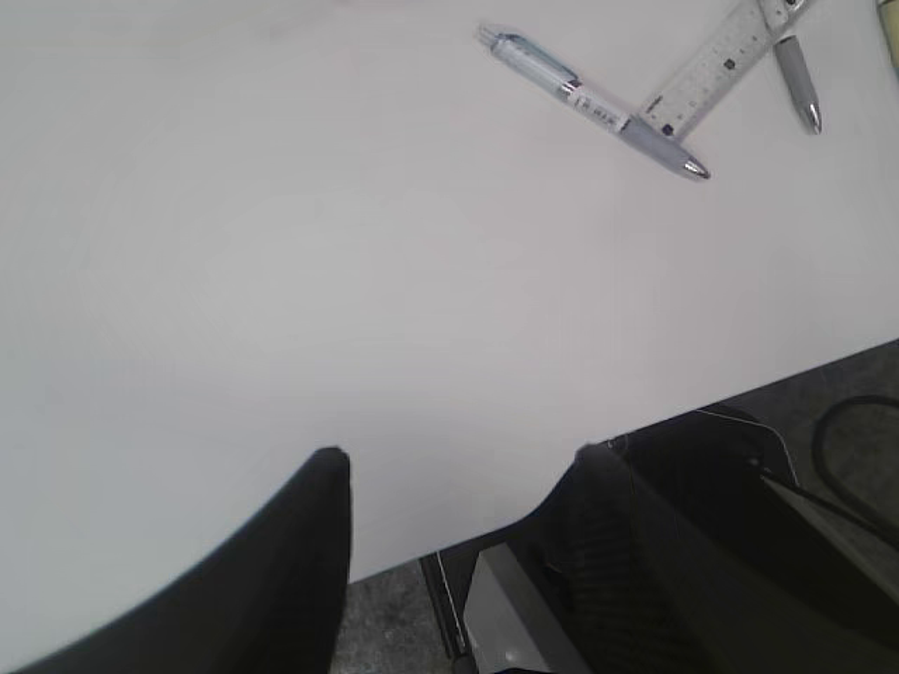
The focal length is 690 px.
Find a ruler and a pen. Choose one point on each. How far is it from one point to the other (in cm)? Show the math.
Ruler: at (756, 24), depth ≈ 38.9 cm
Pen: at (507, 45), depth ≈ 37.4 cm
Gap across the image ≈ 14.1 cm
Depth gap = 38.9 - 37.4 = 1.5 cm
Total distance = √(gap across the image² + depth gap²) = √(14.1² + 1.5²) = 14.2 cm
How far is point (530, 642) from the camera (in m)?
0.816
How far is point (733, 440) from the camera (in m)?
1.129
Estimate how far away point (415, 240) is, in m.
0.368
